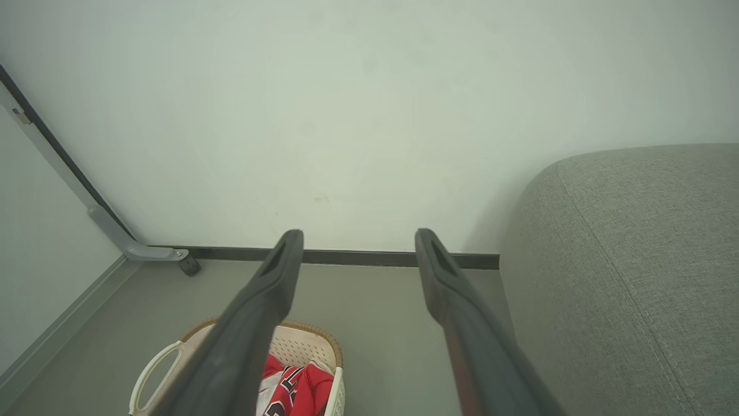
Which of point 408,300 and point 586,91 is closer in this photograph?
point 586,91

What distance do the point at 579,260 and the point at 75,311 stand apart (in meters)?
1.073

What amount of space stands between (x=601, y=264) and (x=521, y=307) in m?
0.166

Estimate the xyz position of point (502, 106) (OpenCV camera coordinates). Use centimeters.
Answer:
(20.7, -19.5, 43.8)

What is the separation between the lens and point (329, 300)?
2.195 ft

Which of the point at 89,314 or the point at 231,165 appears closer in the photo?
the point at 231,165

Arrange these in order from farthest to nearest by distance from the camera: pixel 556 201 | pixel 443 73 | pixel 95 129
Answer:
1. pixel 95 129
2. pixel 443 73
3. pixel 556 201

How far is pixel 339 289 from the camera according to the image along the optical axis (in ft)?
2.260

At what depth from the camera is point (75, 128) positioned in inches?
24.28

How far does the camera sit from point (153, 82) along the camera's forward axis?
516 mm

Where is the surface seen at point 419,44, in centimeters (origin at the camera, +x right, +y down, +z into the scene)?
(7.0, -27.1, 40.5)

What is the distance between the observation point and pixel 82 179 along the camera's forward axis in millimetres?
703

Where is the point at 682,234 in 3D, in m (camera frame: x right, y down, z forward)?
(0.279, 0.004, 0.238)

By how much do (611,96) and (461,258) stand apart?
0.399 metres

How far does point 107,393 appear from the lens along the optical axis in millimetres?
569

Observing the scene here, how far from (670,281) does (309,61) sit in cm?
52.0

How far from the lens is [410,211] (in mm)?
606

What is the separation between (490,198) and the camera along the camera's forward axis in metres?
0.551

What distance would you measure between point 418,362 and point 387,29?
0.566 meters

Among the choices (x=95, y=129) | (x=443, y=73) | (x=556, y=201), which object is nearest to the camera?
(x=556, y=201)

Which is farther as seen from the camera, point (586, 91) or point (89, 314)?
point (89, 314)

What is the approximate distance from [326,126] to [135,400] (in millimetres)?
529

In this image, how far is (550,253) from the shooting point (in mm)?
334
